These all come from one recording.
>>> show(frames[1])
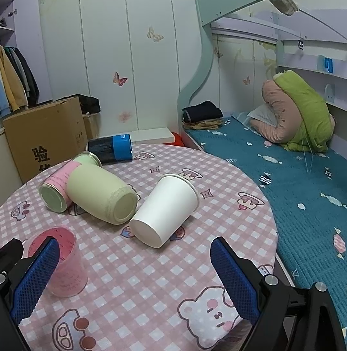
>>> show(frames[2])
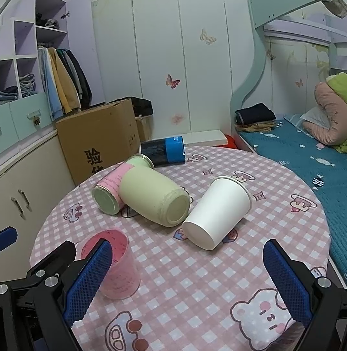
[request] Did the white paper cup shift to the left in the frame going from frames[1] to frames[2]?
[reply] no
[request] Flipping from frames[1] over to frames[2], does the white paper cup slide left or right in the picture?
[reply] right
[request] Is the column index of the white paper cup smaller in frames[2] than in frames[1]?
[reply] no
